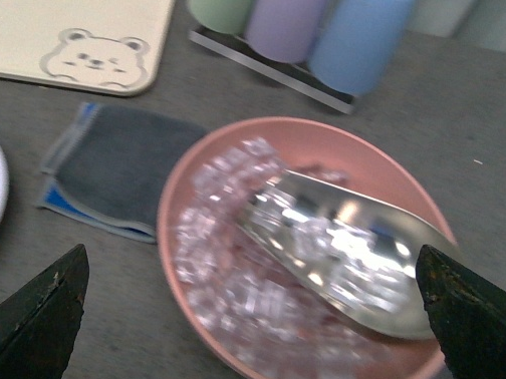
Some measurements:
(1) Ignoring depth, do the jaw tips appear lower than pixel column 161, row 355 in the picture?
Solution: no
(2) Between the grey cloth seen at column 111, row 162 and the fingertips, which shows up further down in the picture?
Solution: the fingertips
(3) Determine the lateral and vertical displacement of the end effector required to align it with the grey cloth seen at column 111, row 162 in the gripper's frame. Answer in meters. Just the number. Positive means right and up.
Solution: -0.101, -0.114
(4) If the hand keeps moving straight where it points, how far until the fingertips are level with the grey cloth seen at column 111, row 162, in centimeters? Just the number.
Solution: 24.6
